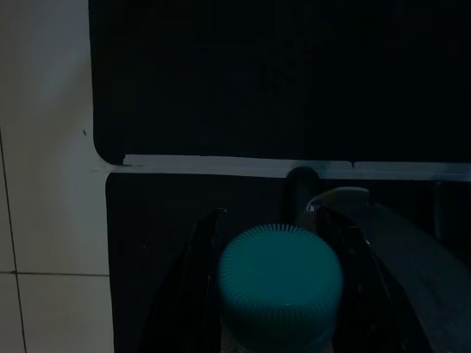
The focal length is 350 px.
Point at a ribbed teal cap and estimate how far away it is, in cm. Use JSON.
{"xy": [279, 274], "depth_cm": 7.3}
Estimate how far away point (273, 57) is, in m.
0.58
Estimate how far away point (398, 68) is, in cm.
57.8
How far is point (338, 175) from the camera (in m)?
0.60
